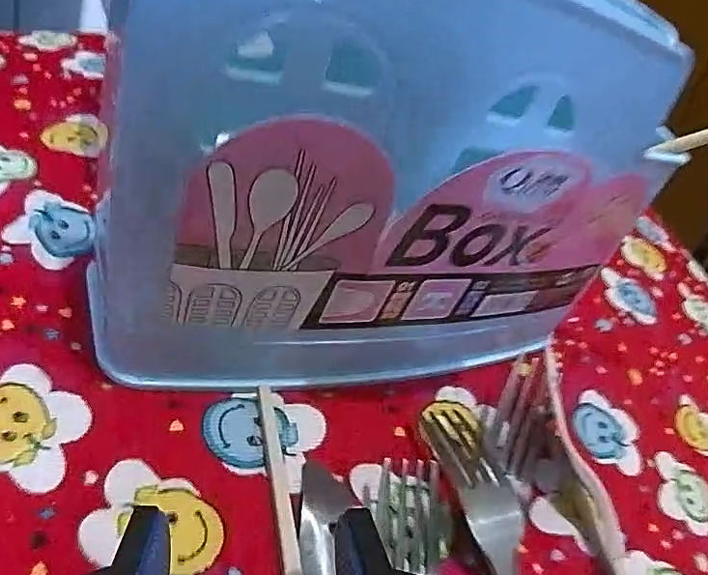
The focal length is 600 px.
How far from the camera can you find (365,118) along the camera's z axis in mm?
127

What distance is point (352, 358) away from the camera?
196 mm

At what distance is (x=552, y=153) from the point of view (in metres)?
0.147

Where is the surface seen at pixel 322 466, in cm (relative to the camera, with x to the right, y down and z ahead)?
(-0.9, 5.4, 17.6)

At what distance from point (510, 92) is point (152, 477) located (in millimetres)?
138

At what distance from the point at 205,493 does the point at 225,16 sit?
0.403 ft

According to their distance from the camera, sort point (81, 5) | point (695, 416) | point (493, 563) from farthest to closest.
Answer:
point (81, 5)
point (695, 416)
point (493, 563)

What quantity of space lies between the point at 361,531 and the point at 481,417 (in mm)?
119

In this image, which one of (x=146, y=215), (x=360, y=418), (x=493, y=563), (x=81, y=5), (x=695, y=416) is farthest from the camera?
(x=81, y=5)

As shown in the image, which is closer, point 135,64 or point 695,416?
point 135,64

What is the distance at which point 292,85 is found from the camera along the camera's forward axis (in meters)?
0.117

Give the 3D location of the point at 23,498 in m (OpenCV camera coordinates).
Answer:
(-0.088, 0.055, 0.134)

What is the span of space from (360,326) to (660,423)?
0.167m

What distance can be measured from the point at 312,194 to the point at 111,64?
0.055m

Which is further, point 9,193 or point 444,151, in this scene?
point 9,193

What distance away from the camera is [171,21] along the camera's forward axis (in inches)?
3.98

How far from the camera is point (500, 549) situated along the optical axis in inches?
6.40

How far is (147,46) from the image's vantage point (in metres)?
0.105

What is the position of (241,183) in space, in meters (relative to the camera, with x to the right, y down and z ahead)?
(-0.024, -0.023, 0.130)

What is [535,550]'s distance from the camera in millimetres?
179

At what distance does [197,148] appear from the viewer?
0.399ft

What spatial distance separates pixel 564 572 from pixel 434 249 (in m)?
0.115

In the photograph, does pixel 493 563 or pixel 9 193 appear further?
pixel 9 193
